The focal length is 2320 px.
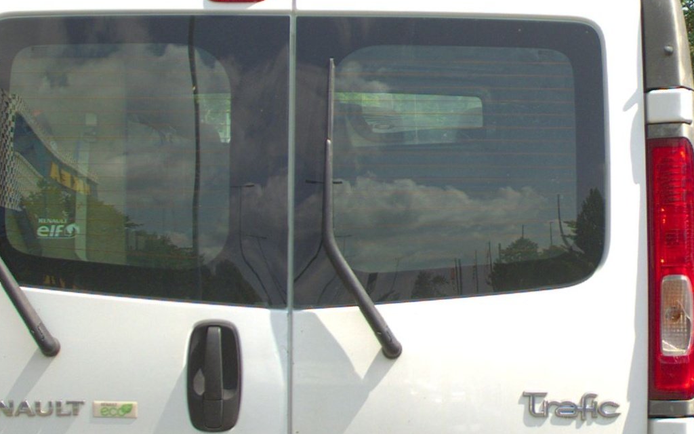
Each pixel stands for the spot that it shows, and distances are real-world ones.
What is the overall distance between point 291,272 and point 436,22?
611mm

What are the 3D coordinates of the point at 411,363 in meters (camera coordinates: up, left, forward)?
(-0.30, -0.14, 4.86)

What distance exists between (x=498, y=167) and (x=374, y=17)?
2.16m

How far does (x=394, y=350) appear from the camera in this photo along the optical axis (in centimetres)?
485

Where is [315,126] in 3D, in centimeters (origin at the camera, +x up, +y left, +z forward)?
(19, 7, 496)

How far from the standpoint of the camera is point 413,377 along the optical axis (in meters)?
4.82

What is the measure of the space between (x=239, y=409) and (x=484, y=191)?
2.37m

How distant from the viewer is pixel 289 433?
4887 millimetres

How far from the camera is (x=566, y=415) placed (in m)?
4.90

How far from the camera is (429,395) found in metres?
4.86

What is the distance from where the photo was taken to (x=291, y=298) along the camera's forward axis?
485 centimetres

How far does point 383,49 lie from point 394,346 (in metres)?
0.64

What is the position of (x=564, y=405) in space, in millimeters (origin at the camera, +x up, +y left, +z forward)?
(-396, -461, 4904)

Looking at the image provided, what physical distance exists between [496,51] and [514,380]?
0.69 m

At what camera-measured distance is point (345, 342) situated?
4.85 m

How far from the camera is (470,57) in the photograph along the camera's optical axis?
490cm

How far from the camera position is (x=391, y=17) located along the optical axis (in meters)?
4.97

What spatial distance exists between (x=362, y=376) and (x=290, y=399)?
161 mm
